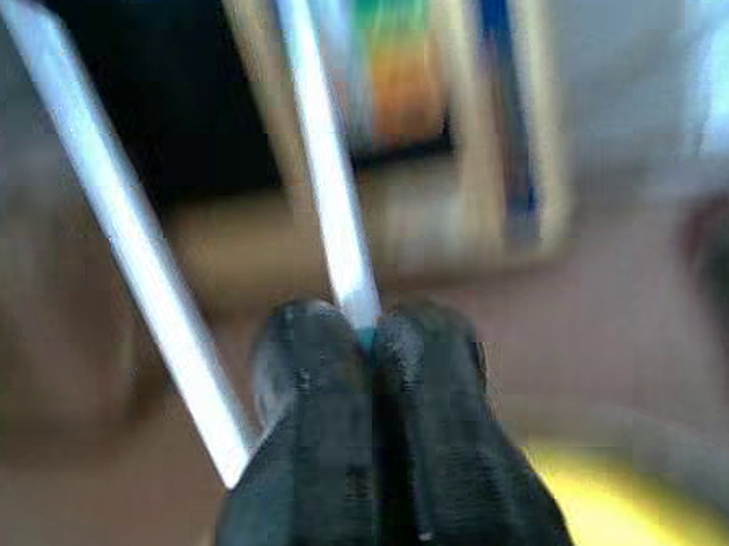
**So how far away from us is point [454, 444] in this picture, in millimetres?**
65 mm.

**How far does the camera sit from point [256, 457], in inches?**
2.5 in.

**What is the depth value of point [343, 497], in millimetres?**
59 mm.

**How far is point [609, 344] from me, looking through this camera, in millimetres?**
282 mm.

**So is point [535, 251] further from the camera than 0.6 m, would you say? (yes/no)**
No.

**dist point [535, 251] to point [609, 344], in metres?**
0.085 m.

